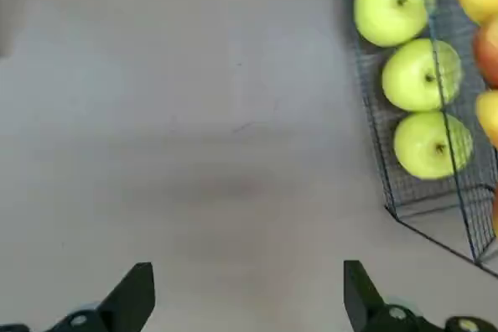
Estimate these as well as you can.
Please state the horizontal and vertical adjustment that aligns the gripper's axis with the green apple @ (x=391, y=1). 17.6cm right; 22.4cm up
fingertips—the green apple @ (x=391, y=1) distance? about 42.6cm
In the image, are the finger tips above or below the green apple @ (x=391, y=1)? below
